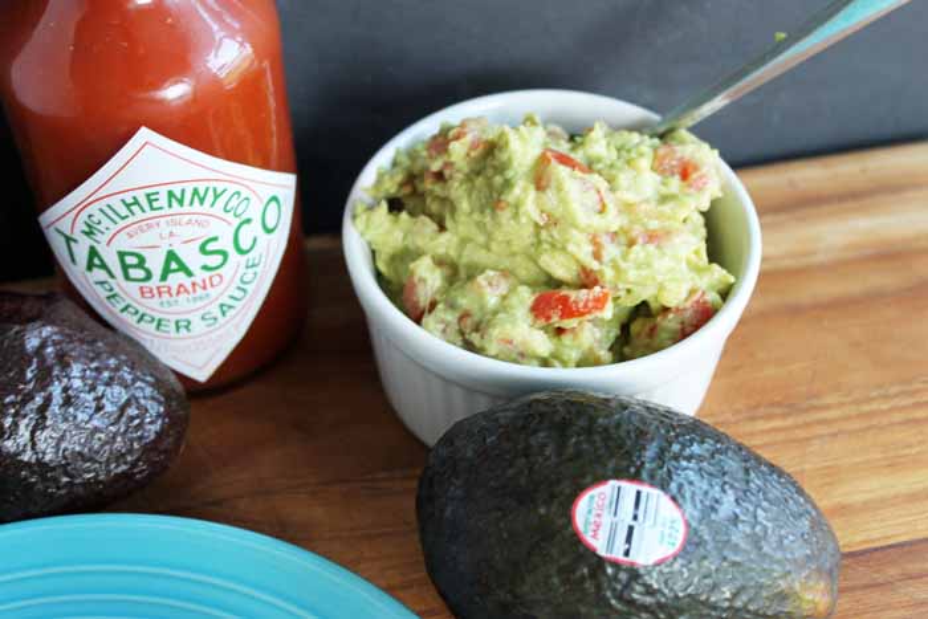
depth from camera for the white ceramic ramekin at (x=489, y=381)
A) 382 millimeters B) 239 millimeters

A) 382 millimeters

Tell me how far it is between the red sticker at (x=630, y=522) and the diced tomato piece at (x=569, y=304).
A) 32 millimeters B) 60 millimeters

B) 60 millimeters

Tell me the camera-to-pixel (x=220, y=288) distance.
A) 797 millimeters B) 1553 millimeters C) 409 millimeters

C) 409 millimeters

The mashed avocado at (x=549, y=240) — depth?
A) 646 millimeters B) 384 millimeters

B) 384 millimeters

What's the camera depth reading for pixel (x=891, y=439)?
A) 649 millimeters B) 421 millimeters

B) 421 millimeters

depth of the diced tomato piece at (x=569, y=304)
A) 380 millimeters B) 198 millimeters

A) 380 millimeters

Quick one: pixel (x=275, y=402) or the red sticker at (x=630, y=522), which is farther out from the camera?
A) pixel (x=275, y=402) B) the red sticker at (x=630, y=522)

A) pixel (x=275, y=402)

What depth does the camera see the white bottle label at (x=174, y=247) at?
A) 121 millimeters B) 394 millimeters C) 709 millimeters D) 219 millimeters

B) 394 millimeters

